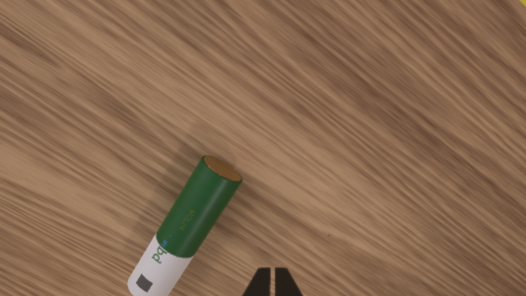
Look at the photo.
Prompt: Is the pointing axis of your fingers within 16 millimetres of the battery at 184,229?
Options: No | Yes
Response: No

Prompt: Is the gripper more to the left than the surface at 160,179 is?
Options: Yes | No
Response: No

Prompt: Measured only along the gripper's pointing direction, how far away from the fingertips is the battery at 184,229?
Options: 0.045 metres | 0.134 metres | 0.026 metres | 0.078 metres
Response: 0.045 metres

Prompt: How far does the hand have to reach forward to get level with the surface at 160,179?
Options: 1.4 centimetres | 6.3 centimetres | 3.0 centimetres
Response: 6.3 centimetres

